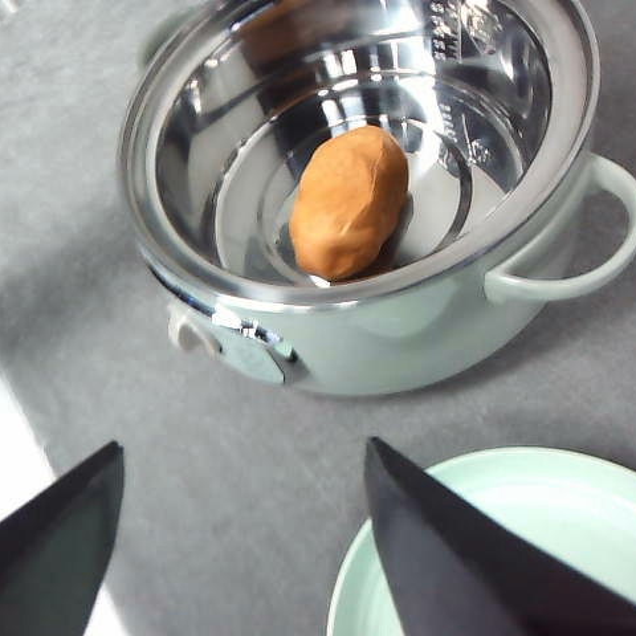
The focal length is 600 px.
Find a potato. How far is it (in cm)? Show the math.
Location: (347, 203)
Opposite edges: (312, 277), (384, 129)
Size in pixels = √((384 - 312)² + (277 - 129)²) = 165 px
Real size ≈ 9.0 cm
Distance = focal length × real size / size in pixels = 600 × 9.0 / 165 = 32.7 cm
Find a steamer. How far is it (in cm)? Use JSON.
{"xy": [429, 329], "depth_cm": 27.7}
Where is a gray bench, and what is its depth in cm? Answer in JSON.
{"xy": [70, 239], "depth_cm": 51.2}
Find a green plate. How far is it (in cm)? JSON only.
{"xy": [575, 521], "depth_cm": 30.3}
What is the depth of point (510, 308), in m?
0.284
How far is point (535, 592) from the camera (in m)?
0.072
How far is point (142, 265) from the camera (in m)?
0.474
